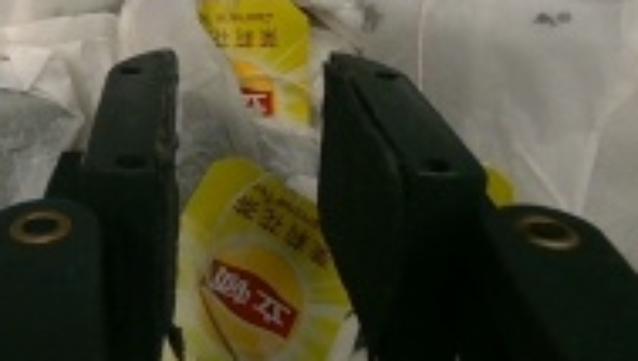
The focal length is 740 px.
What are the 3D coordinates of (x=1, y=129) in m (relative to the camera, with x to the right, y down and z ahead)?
(-0.051, -0.008, 0.113)

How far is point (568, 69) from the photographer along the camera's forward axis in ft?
0.398

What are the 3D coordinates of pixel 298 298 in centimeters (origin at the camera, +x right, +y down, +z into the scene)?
(-0.3, 1.4, 9.4)

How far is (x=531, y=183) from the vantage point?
0.412 feet

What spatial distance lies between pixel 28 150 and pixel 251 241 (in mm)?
44

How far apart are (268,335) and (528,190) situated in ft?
0.172

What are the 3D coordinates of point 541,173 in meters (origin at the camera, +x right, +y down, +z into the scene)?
(0.035, -0.002, 0.127)

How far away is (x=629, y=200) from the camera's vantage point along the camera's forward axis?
0.417 ft

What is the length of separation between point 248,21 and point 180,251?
0.050m

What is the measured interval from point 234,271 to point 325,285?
0.012 meters

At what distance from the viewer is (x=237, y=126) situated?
99 mm

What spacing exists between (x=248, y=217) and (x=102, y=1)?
0.061m

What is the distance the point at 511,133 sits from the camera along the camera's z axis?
0.126 metres

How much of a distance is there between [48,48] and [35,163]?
22 mm

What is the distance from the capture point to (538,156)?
0.416ft

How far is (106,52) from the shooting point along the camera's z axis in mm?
112

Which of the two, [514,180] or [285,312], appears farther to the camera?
[514,180]

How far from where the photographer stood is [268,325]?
0.092 m

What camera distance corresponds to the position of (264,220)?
95 millimetres
